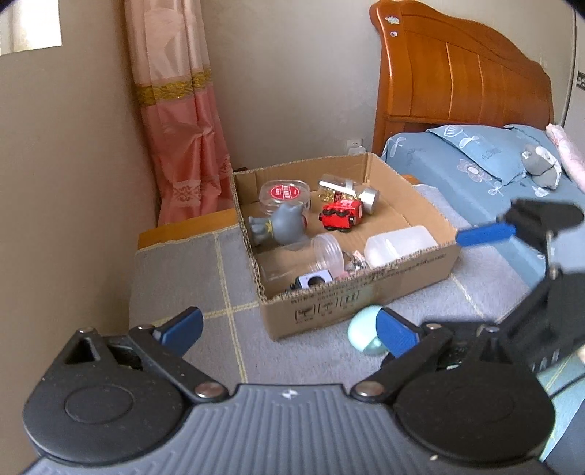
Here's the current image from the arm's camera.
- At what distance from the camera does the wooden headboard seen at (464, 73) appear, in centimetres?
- 90.9 centimeters
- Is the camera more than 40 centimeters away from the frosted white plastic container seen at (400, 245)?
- no
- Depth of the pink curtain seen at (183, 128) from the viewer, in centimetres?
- 67.8 centimeters
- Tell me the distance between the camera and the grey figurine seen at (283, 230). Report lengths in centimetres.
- 33.7 centimeters
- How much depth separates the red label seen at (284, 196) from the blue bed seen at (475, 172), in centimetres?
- 41.3 centimeters
